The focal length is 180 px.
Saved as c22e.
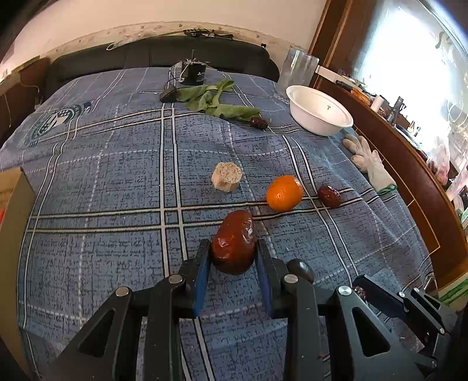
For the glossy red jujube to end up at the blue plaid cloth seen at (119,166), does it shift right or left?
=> Left
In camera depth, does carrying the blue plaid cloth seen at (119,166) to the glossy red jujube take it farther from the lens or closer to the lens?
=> Closer
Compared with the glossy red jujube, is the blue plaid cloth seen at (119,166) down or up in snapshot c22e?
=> Up
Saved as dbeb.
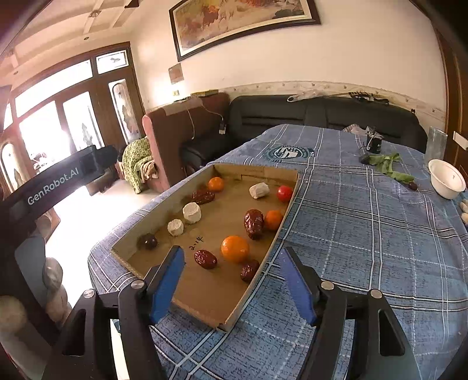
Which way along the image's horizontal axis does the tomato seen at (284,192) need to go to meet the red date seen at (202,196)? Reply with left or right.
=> Left
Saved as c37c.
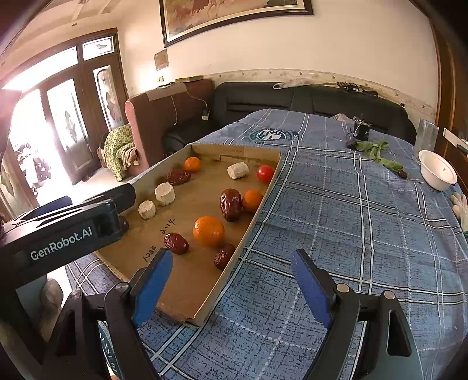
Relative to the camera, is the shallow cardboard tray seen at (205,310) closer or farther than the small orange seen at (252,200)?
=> Closer
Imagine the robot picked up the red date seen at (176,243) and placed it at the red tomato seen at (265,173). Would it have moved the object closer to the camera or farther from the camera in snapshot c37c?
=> Farther
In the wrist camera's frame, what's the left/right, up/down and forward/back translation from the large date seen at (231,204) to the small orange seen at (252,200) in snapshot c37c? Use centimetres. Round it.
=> 3cm to the right, 1cm up, 0cm forward
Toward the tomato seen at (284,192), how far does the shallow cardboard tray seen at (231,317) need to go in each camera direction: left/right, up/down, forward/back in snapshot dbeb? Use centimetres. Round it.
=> 9cm to the right, 12cm up, 16cm forward
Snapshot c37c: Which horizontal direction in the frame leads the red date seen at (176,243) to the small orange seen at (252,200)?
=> Right
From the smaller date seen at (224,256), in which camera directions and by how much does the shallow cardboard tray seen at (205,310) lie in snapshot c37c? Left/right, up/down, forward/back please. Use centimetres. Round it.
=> 1cm to the left, 4cm down, 4cm back
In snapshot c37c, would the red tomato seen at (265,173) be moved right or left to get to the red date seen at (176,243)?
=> Left
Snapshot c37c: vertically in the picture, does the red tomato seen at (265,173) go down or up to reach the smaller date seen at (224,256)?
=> Down
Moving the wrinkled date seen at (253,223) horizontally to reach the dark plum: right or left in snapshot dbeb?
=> Left
